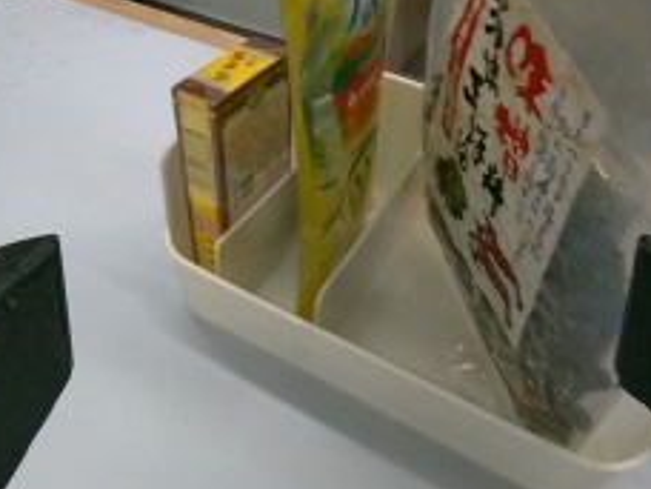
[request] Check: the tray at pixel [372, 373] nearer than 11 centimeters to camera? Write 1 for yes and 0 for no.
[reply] 0
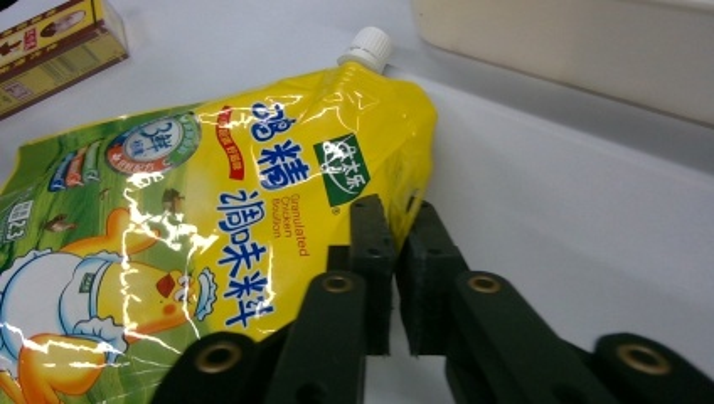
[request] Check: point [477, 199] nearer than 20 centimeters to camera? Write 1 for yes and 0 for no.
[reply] 1
